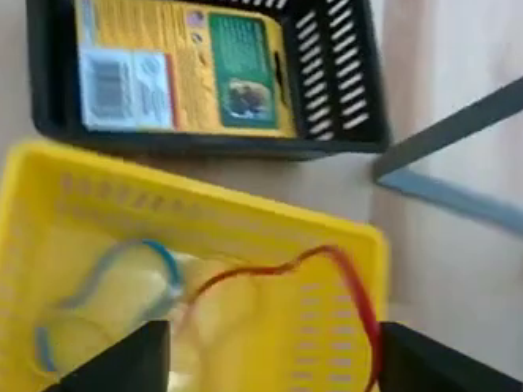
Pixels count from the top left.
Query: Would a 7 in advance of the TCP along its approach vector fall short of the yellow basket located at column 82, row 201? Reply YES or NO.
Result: NO
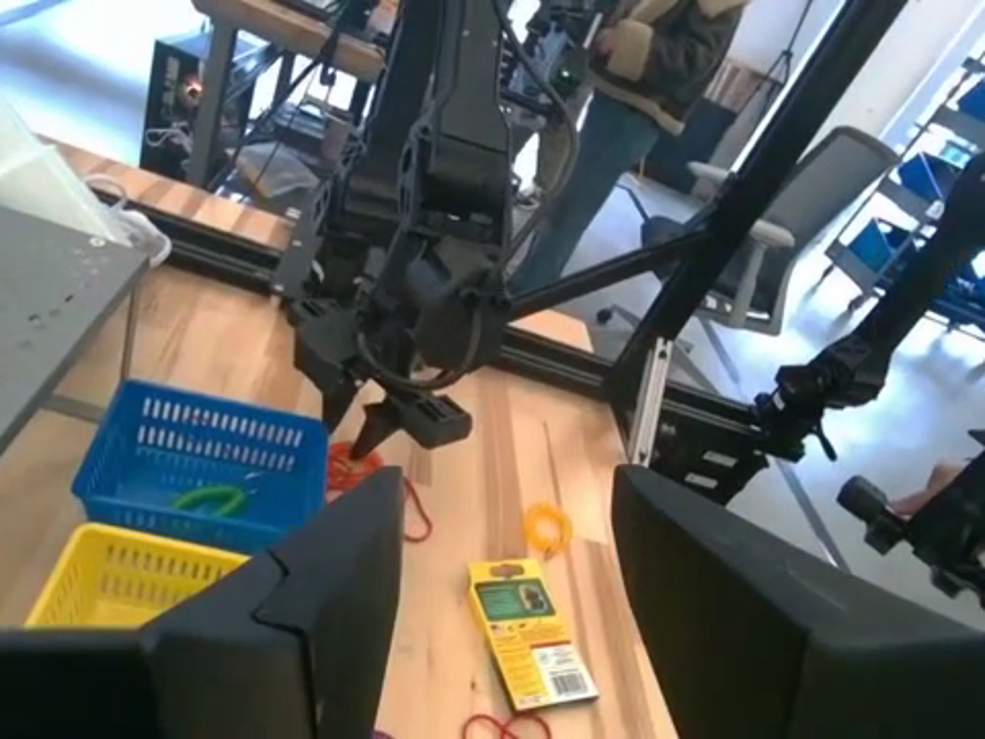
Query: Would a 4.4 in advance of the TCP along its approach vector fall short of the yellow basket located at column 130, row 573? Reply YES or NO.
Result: YES
